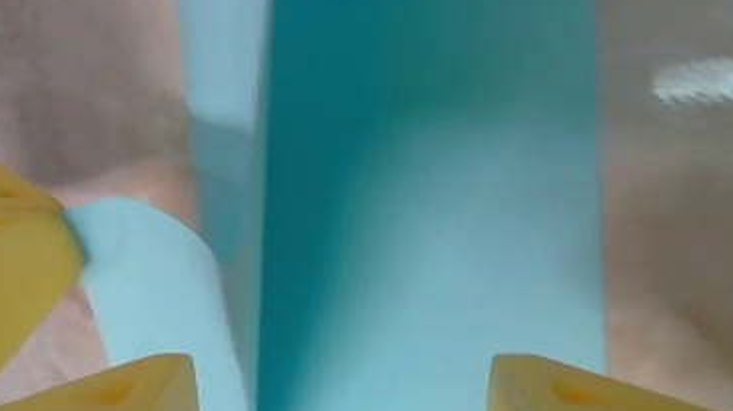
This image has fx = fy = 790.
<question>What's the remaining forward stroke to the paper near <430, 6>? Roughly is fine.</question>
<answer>About 5 centimeters.</answer>
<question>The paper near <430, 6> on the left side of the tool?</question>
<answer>No.</answer>
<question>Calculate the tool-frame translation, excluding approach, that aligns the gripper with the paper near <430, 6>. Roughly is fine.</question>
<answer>1 centimeter to the right / 3 centimeters up.</answer>
